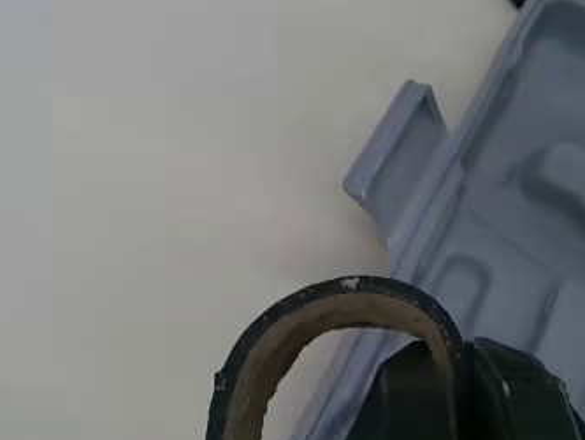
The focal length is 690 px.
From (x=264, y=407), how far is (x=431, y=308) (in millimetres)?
25

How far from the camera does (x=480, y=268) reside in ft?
0.60

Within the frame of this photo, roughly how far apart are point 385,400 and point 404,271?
10.6 centimetres

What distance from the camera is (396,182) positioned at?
17.9 cm

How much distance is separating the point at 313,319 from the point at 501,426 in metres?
0.03

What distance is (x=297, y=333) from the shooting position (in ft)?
0.29

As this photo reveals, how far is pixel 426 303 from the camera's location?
86 mm

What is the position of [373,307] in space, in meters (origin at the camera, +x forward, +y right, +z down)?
(0.087, 0.010, 0.011)

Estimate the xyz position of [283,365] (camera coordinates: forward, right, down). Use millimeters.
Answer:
(91, -1, 19)

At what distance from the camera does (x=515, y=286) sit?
0.18 metres

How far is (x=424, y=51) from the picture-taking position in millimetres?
235

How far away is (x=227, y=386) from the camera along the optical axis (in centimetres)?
8.6

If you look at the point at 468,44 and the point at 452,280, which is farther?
the point at 468,44

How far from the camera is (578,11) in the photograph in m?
0.22

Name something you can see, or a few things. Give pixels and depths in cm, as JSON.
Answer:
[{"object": "black tape roll", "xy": [329, 298], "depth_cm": 8.6}]

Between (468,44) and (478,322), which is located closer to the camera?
(478,322)

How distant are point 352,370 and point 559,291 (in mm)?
60
